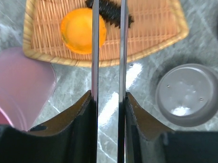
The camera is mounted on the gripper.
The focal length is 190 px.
The orange woven plate at <156, 29> lies at a distance from point <44, 127> of about 9.3 inches.
Point <77, 3> lies at roughly 10.5 inches from the camera.
The depth offset of the orange ball at <82, 30> relative to point <31, 114> is 2.2 inches.
The nearer to the camera, of point <107, 25> and point <92, 144>, is point <92, 144>.
The camera is separated from the orange woven plate at <156, 29> by 10.7 inches.
The difference in camera distance, point <178, 64> minus point <44, 127>, is 9.3 inches.
